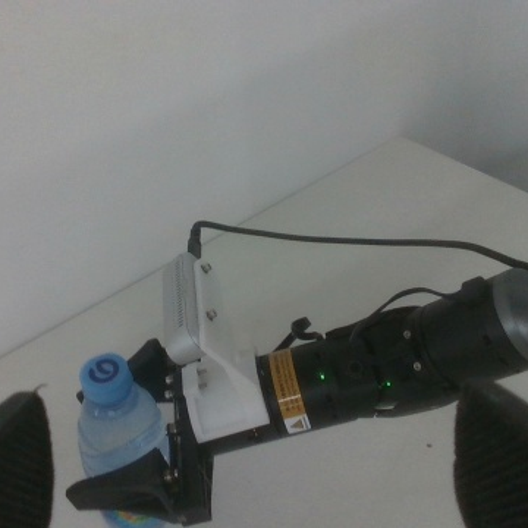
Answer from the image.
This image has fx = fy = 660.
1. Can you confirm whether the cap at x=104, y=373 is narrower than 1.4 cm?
no
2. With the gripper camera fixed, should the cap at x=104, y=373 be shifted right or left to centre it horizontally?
right
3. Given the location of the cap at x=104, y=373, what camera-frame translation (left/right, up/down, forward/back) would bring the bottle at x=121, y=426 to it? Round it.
left 1 cm, up 3 cm and forward 1 cm
